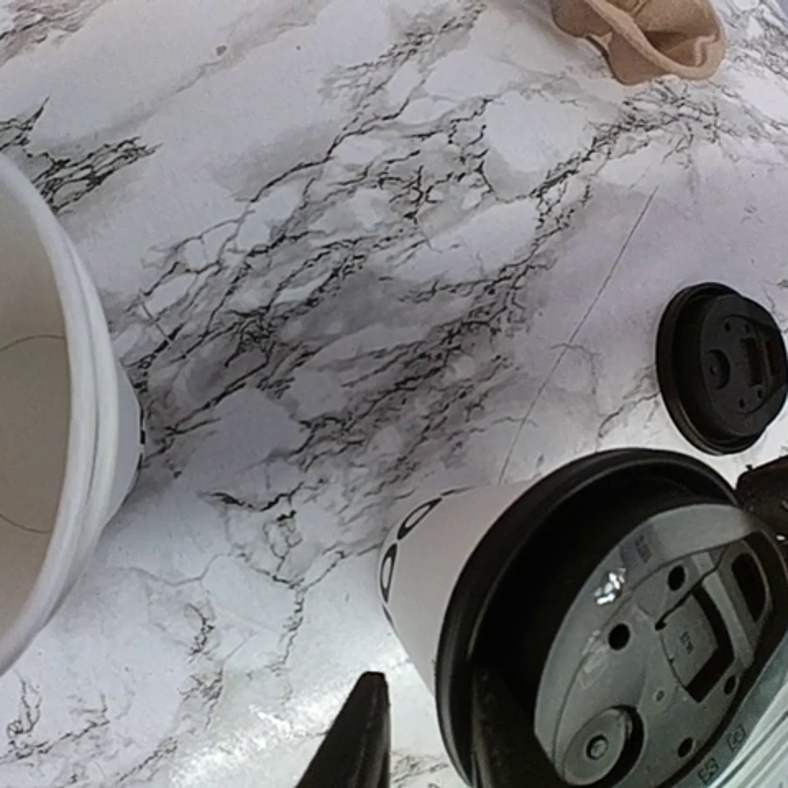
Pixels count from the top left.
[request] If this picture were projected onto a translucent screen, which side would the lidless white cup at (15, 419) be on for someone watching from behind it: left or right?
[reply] right
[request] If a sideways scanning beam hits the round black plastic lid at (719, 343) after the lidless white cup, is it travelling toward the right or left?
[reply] right
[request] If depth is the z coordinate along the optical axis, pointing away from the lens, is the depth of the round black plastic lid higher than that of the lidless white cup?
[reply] yes
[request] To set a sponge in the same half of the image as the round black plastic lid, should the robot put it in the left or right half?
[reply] right
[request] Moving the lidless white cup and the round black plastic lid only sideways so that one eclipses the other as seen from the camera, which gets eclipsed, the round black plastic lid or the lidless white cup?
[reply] the round black plastic lid
